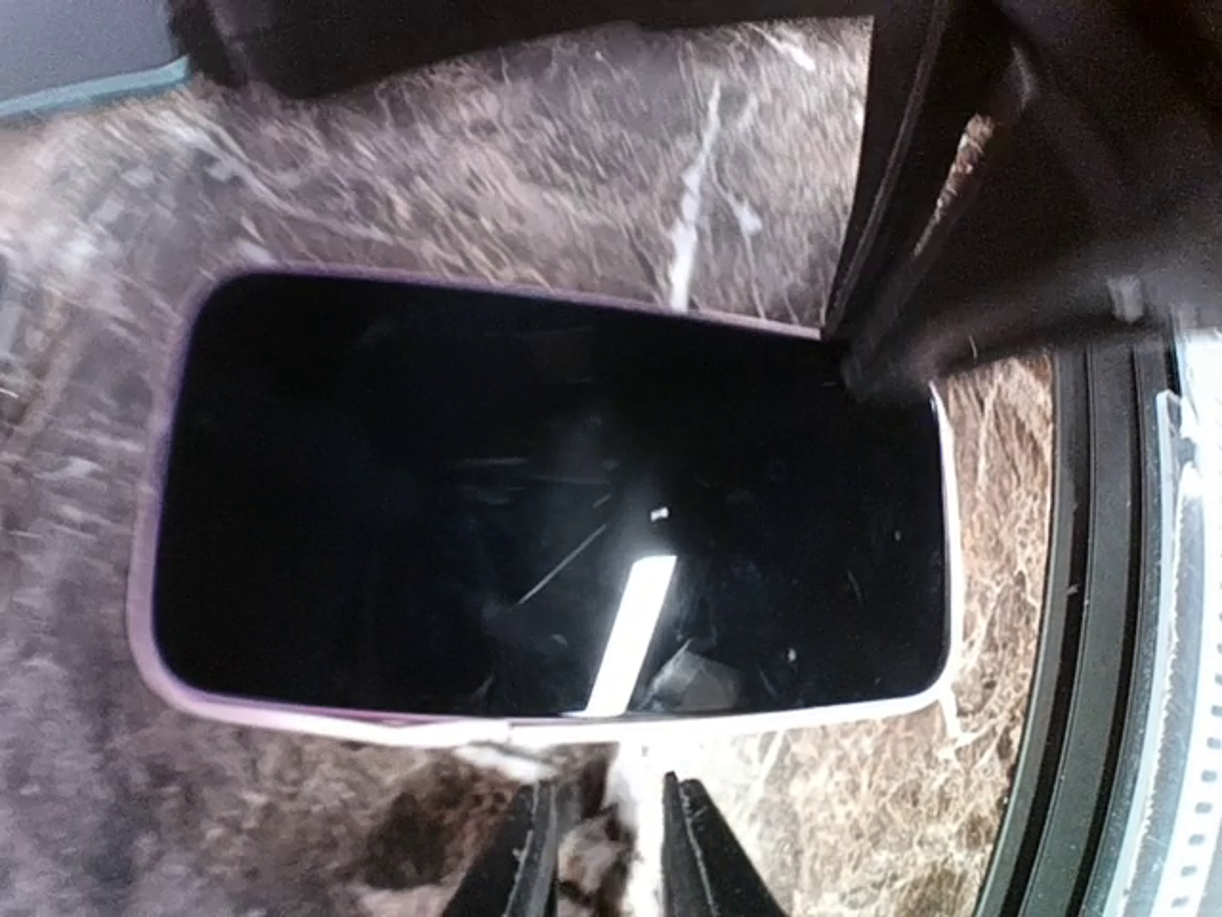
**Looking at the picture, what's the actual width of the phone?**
Approx. 2.8 in

